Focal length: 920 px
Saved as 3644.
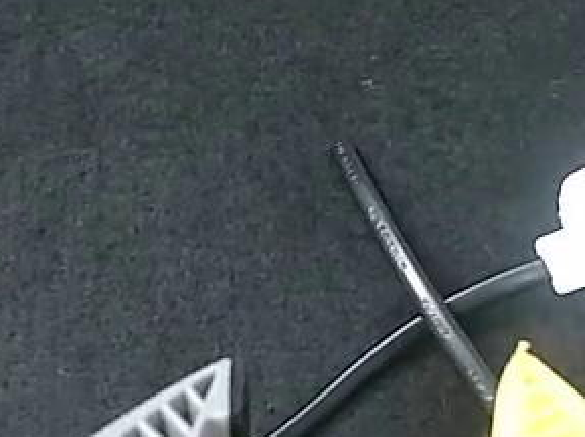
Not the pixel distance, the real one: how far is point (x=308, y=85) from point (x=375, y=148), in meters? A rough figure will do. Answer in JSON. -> {"value_m": 0.02}
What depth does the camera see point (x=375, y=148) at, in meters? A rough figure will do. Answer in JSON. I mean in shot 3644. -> {"value_m": 0.20}
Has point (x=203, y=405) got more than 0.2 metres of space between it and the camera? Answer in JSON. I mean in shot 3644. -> {"value": false}
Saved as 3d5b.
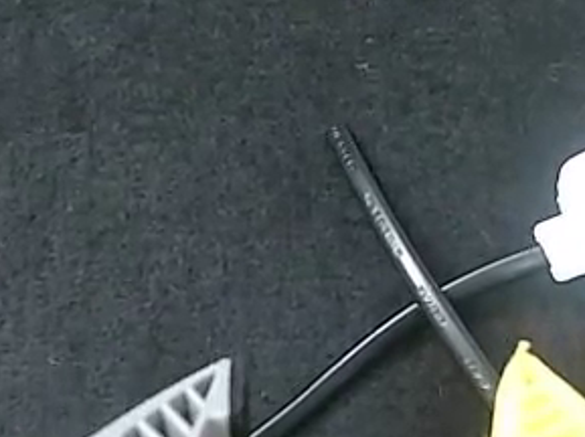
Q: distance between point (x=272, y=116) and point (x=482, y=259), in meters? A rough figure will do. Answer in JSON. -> {"value_m": 0.06}
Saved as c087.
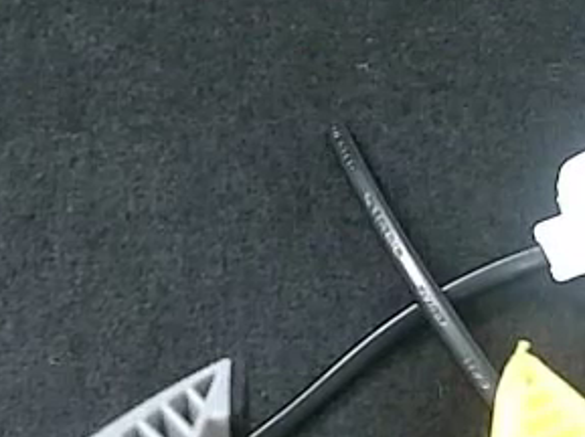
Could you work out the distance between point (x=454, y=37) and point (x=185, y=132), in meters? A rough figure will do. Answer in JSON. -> {"value_m": 0.06}
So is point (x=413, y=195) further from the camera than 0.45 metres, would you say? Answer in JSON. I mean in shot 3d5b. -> {"value": false}
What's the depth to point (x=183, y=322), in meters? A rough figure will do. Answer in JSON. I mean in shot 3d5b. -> {"value_m": 0.19}
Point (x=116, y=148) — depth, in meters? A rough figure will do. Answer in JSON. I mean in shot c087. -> {"value_m": 0.20}
